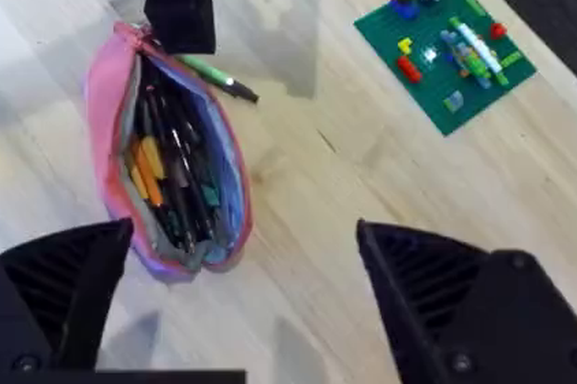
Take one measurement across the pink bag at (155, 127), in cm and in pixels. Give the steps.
Physical size ≈ 20.8 cm
Edge pixels: (121, 22), (201, 264)
Size in pixels = √((201 − 121)² + (264 − 22)²) = 255 px
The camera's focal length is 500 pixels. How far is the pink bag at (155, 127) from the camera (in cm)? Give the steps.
Distance = focal length × physical size / size in pixels = 500 × 20.8 / 255 = 40.8 cm
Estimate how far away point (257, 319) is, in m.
0.435
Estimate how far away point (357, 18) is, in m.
0.558
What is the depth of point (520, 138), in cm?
54.7
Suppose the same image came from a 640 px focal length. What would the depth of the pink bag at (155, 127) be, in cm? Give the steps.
Distance = focal length × physical size / size in pixels = 640 × 20.8 / 255 = 52.2 cm
